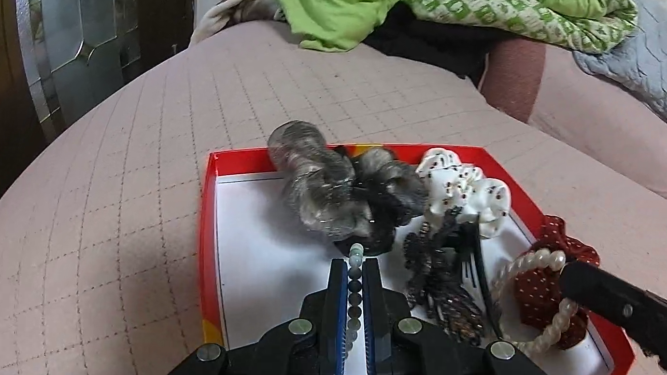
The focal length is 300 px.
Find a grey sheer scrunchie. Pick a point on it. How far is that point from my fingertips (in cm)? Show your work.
Where the fingertips would meet: at (354, 269), depth ≈ 13.1 cm
Grey sheer scrunchie: at (314, 182), depth ≈ 15.7 cm
Forward = object depth - fingertip depth = 15.7 - 13.1 = 2.6 cm
Right of the fingertips ≈ -2.1 cm
Down from the fingertips ≈ -4.0 cm
Distance = √(forward² + right² + down²) = √(2.6² + (-2.1)² + (-4.0)²) = 5.2 cm
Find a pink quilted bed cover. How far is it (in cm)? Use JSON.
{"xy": [116, 206], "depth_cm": 17.2}
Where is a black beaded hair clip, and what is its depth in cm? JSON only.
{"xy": [435, 279], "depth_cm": 15.6}
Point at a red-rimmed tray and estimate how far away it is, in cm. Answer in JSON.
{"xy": [206, 255], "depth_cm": 14.6}
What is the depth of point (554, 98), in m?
0.489
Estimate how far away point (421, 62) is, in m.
0.514
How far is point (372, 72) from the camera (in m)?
0.437
